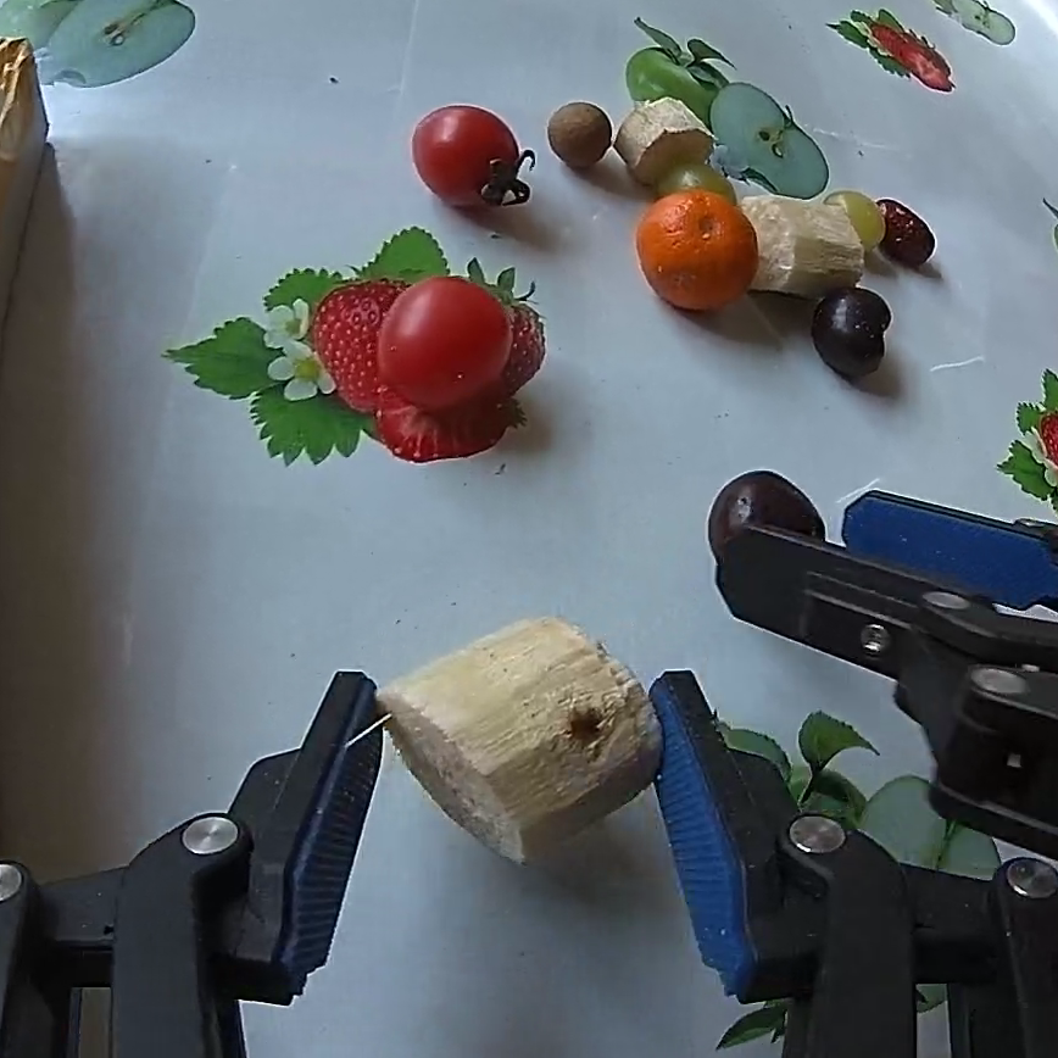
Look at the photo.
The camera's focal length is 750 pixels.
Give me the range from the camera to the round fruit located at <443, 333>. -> The round fruit located at <443, 333> sits about 165 millimeters away.
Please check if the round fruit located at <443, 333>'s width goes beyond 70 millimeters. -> nope
